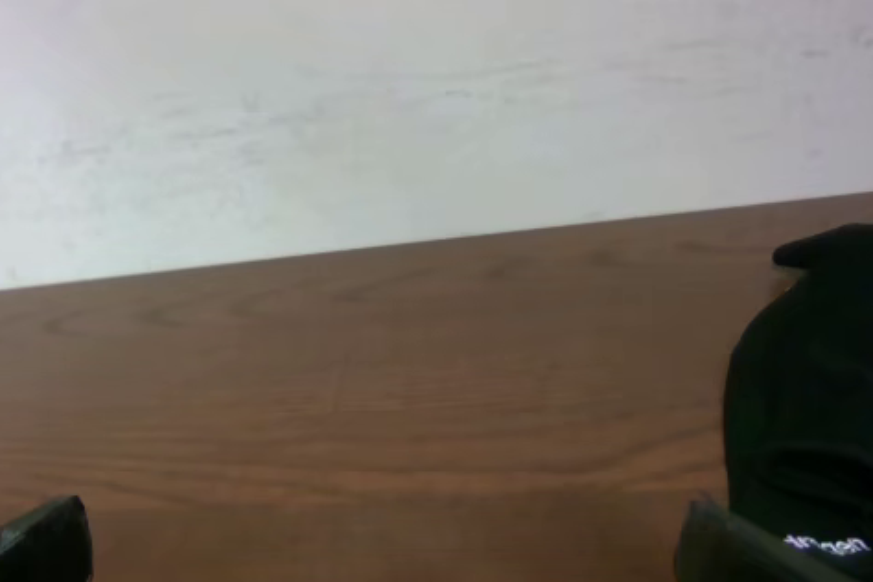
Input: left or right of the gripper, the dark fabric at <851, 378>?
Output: Right
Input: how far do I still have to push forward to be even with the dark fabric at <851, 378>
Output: Roughly 20 centimetres
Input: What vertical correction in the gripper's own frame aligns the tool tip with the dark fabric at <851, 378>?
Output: Down 8 centimetres
